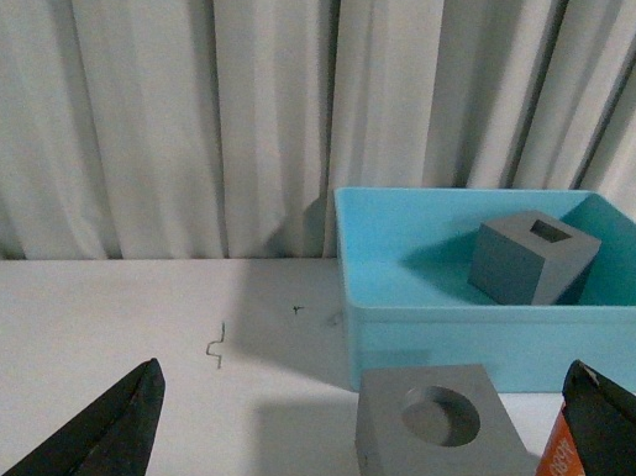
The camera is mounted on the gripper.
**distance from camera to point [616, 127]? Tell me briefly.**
Estimated at 57.2 cm.

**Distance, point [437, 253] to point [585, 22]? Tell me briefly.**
Close to 28.7 cm.

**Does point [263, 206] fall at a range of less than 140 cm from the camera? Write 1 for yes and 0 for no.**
1

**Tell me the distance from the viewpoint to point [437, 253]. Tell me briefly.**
That's 62.0 cm.

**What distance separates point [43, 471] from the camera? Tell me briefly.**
Around 6.6 cm.

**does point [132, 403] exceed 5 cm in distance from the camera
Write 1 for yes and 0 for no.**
1

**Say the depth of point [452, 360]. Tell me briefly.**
Close to 41.1 cm.

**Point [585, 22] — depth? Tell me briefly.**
Somewhere near 50.3 cm.

